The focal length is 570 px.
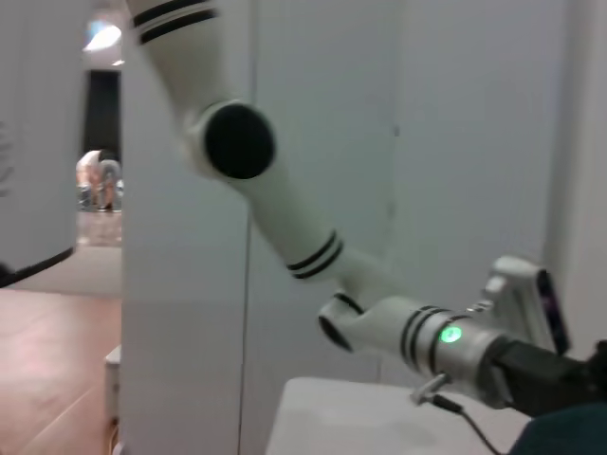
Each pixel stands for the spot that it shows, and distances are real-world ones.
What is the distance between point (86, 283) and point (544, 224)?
7.553 feet

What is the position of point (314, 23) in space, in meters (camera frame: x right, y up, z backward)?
(0.011, 0.496, -1.387)

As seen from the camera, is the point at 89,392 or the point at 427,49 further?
the point at 89,392

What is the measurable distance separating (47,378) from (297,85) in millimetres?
1492

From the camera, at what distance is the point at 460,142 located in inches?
52.07

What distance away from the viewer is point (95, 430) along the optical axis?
1815mm

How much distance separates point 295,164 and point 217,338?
0.489 m

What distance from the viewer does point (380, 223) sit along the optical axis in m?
1.446

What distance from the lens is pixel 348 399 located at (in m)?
0.672

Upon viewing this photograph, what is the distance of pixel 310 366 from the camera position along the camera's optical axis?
146.9 centimetres

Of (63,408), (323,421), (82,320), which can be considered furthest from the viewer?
(82,320)

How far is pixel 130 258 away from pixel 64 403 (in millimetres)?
821

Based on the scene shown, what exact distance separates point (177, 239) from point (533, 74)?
0.915 m

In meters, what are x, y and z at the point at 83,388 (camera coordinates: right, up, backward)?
(-0.815, -0.574, -2.093)

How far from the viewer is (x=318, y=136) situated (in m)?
1.431

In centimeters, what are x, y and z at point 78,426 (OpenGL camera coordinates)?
(-73.3, -62.3, -183.7)

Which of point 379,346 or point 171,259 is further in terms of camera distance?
point 171,259

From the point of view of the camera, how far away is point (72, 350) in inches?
94.60

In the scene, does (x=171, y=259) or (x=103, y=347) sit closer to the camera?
(x=171, y=259)

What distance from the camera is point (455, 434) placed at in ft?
2.039

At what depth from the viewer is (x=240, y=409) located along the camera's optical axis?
1507 millimetres

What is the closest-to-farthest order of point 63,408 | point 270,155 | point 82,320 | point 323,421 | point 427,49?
point 270,155 < point 323,421 < point 427,49 < point 63,408 < point 82,320

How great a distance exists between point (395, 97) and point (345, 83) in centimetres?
12.4
